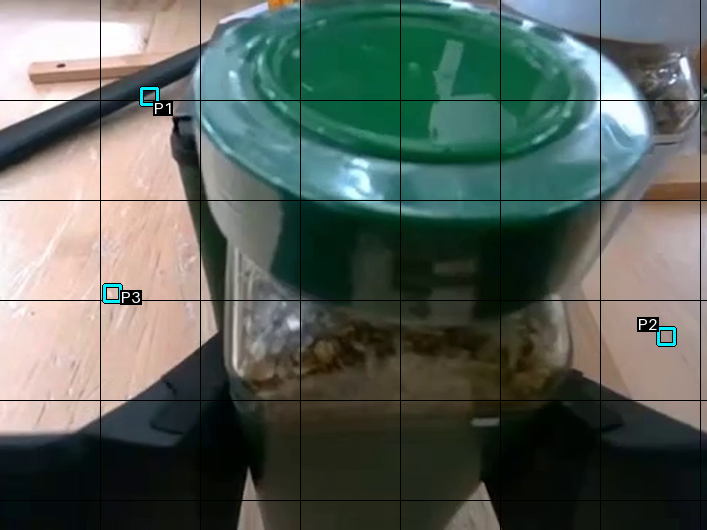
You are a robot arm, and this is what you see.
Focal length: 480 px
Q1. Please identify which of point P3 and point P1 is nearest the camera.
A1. point P3

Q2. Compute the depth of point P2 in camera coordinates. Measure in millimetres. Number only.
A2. 165

